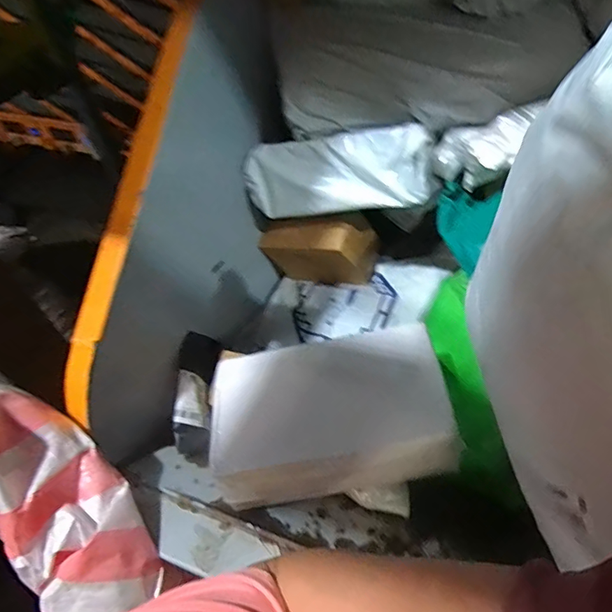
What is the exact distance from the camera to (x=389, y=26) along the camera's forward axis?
0.646m

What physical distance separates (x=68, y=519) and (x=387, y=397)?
0.359 metres

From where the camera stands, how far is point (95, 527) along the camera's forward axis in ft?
1.702

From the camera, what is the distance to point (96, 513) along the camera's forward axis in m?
0.524

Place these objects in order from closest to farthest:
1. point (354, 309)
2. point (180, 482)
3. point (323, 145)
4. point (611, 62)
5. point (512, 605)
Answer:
point (512, 605), point (611, 62), point (180, 482), point (323, 145), point (354, 309)

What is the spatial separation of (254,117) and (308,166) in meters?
0.117

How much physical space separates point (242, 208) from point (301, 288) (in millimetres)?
173

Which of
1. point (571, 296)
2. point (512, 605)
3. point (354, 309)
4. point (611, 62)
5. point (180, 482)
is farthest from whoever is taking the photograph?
point (354, 309)

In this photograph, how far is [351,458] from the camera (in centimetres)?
49.7

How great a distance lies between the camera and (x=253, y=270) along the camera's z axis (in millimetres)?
852

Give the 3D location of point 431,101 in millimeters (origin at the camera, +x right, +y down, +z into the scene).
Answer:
(170, -271, 639)

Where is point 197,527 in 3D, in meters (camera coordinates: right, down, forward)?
(-0.125, 0.262, 0.552)

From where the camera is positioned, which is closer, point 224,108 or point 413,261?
point 224,108

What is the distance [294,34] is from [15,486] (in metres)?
0.640

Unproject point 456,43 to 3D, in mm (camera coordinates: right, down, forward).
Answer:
(197, -337, 623)

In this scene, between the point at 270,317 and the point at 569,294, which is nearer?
the point at 569,294

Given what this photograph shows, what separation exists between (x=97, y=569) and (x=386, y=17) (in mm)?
747

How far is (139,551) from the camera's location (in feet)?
1.706

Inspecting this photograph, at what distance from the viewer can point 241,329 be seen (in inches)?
32.70

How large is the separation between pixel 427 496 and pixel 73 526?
400mm

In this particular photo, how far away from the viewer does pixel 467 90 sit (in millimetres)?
623

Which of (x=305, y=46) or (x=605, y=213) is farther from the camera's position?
(x=305, y=46)

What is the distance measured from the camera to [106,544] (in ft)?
1.649
